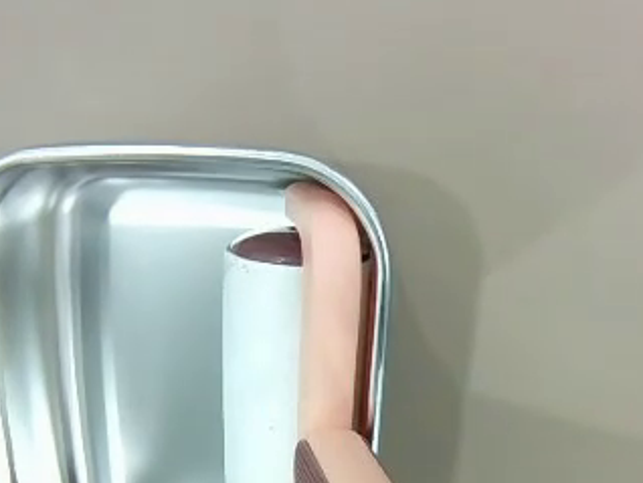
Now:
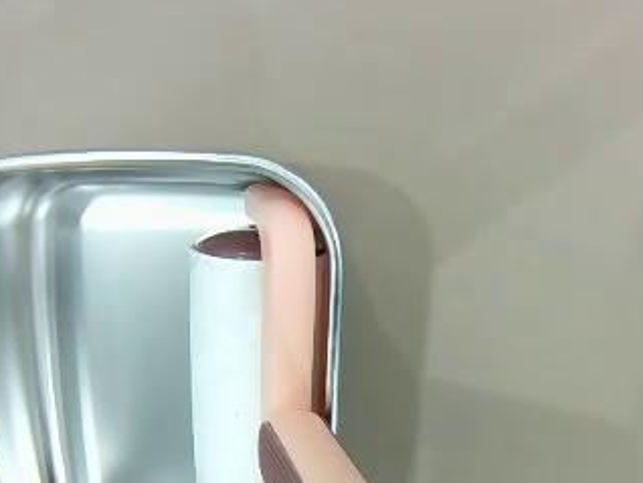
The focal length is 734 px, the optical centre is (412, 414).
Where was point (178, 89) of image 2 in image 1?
[215, 80]
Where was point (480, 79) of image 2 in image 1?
[536, 78]
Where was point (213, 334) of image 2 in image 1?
[248, 342]
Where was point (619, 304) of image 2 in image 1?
out of view
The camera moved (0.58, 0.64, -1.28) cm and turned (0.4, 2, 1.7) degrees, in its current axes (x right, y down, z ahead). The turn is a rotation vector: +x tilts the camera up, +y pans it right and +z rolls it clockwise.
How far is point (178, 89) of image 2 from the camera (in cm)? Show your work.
In image 1: (215, 80)
Lens distortion: too large to triangulate
Estimated depth ≈ 22.4 cm
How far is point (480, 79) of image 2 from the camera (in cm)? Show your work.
In image 1: (536, 78)
Lens distortion: too large to triangulate
Estimated depth ≈ 22.4 cm
